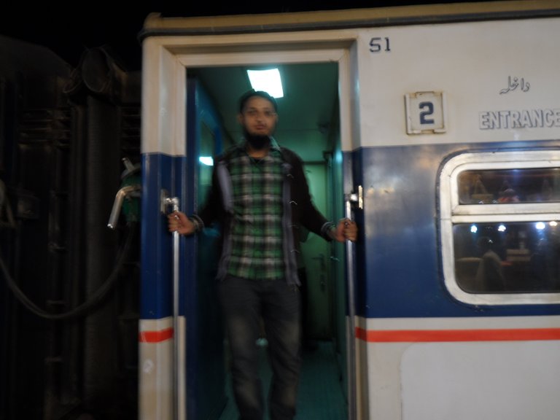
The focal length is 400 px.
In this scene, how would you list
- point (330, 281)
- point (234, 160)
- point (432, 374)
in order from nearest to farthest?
point (432, 374)
point (234, 160)
point (330, 281)

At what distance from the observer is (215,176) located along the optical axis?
2.34 meters

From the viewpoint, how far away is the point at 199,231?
7.64 feet

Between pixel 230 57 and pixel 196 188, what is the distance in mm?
784

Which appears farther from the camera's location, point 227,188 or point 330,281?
point 330,281

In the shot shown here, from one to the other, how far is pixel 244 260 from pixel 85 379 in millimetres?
1662

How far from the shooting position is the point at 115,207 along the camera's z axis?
219 centimetres

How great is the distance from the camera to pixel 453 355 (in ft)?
6.45

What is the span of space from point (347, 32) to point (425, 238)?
1156 millimetres

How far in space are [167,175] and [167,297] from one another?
66 cm

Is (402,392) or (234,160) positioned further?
(234,160)

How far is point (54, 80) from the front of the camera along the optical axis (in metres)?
3.19

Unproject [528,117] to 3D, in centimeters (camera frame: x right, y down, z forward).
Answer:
(125, -47, 204)

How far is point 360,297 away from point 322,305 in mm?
3250

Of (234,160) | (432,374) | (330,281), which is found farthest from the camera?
(330,281)

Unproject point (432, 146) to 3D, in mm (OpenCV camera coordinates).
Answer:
(773, -324, 2059)

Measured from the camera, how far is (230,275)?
7.22 ft

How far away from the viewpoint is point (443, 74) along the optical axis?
2.09 metres

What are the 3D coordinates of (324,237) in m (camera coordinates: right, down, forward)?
(0.25, 0.16, 2.32)

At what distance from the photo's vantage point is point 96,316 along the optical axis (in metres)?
2.93

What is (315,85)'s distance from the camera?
315 cm

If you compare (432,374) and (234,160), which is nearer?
(432,374)

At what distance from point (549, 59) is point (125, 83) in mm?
2810
